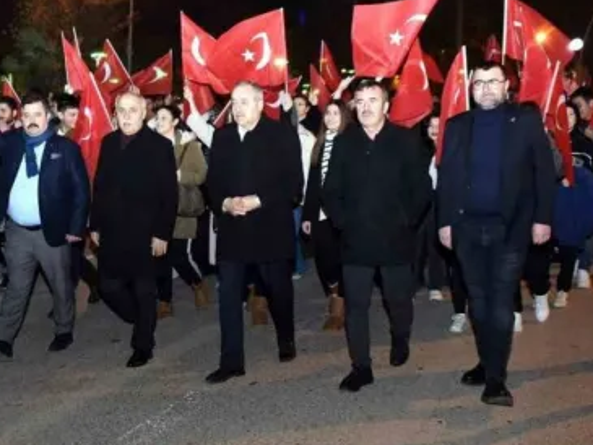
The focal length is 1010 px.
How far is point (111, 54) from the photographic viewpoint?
37.5 feet

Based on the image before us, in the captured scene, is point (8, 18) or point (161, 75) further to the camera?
point (8, 18)

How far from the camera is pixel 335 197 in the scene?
665 cm

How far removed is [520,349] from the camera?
25.0 feet

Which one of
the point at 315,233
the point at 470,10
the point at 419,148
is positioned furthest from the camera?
the point at 470,10

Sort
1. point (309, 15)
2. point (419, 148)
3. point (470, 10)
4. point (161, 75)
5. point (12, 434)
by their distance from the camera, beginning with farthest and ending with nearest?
point (309, 15), point (470, 10), point (161, 75), point (419, 148), point (12, 434)

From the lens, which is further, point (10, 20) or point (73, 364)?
point (10, 20)

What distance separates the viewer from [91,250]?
9.82m

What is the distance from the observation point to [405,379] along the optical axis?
6753mm

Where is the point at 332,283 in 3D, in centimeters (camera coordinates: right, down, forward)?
(30, 51, 852)

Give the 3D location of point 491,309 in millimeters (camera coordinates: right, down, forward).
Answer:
(1168, 524, 6190)

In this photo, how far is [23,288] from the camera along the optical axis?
735 cm

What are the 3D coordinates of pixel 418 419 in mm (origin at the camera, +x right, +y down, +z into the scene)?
(697, 1134, 5864)

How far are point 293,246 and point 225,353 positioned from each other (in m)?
0.86

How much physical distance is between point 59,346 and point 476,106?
3.59 meters

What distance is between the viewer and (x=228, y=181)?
6743 millimetres

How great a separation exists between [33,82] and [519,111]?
31596 millimetres

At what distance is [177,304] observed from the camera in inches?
374

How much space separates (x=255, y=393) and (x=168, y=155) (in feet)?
6.02

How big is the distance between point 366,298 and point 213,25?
44.6 meters

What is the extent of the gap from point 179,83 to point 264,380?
37490mm

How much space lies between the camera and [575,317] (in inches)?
344
